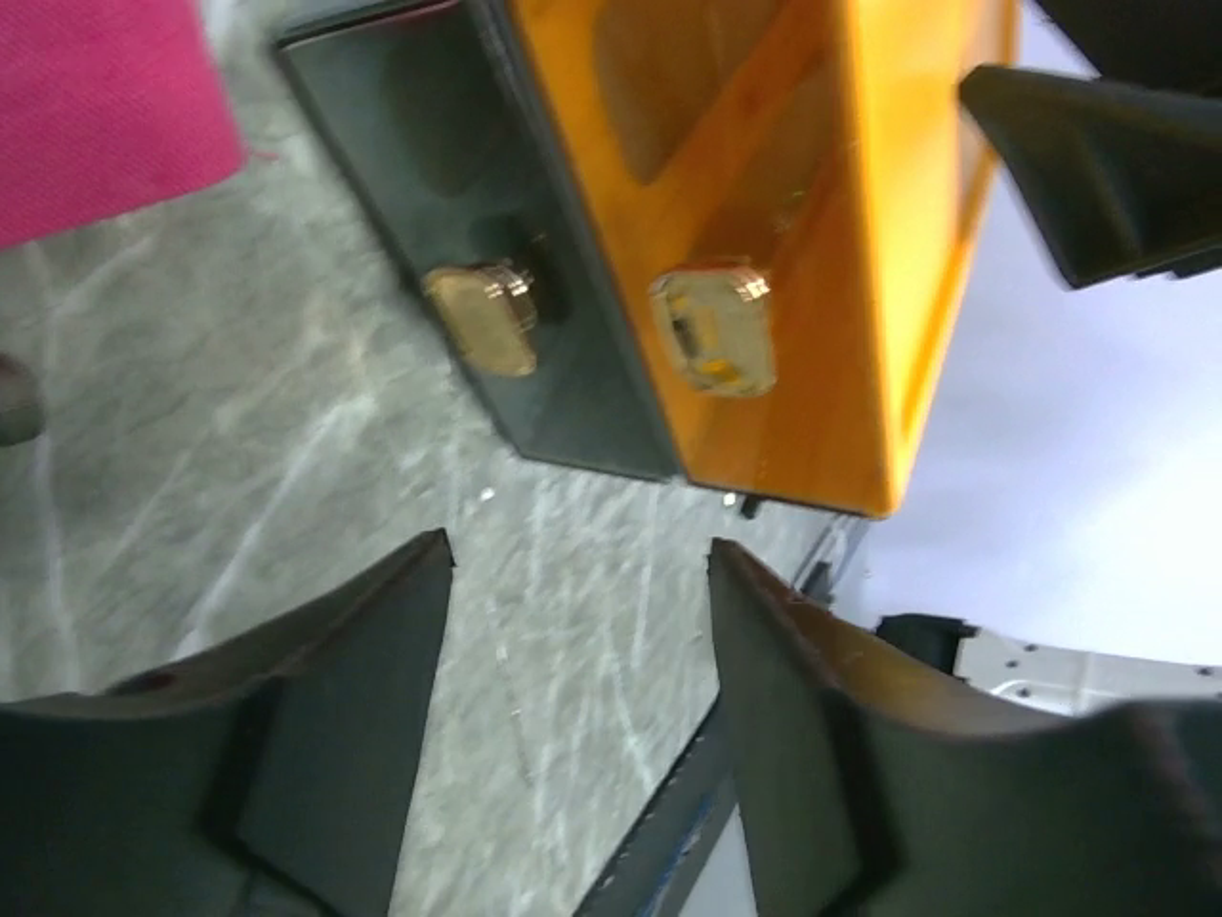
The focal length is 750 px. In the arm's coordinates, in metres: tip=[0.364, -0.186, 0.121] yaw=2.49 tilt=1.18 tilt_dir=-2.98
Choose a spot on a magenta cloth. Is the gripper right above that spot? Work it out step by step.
Magenta cloth: pixel (117, 123)
Where the gripper would land: (254, 494)
Gap right in the picture ≈ -0.041 m
Gap up in the picture ≈ 0.083 m
Picture right, in the arm's axes = (cos(yaw), sin(yaw)) = (cos(2.49), sin(2.49)) = (-0.795, 0.606)
Picture up, in the arm's axes = (-sin(yaw), cos(yaw)) = (-0.606, -0.795)
Move = gap right × picture right + gap up × picture up = -0.041 × (-0.795, 0.606) + 0.083 × (-0.606, -0.795) = (-0.018, -0.091) m
Target = tip + move = (0.364, -0.186) + (-0.018, -0.091) = (0.346, -0.277) m
Length of the move = √((-0.018)² + (-0.091)²) = 0.093 m
Lined up (within 0.02 m)? 0.093 ≥ 0.02, so no
